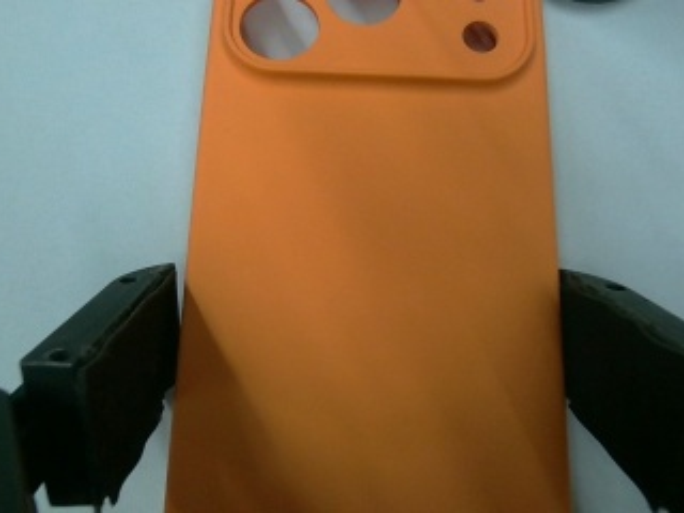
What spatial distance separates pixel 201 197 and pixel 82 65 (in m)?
0.062

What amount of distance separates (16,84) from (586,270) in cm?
14.1

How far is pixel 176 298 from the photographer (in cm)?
8.2

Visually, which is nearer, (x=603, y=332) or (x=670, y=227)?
(x=603, y=332)

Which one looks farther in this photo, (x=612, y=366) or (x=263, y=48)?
(x=263, y=48)

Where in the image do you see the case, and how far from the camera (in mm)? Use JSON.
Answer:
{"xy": [366, 214], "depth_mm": 77}

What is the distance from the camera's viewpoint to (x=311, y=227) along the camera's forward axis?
7.7 centimetres

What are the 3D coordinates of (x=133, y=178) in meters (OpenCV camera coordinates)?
(-0.048, -0.018, 0.104)

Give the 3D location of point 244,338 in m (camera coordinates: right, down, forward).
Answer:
(-0.016, 0.013, 0.075)

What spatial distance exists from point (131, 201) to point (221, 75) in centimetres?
3.9

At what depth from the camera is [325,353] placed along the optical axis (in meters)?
0.074

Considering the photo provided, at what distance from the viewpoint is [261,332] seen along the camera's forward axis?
7.5cm

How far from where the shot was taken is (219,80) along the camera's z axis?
0.082 meters

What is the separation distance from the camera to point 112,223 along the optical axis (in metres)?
0.102

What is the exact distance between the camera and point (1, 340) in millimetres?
96

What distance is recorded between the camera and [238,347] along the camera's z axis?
75 mm

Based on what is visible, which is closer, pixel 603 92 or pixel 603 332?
pixel 603 332

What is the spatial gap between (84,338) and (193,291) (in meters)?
0.020
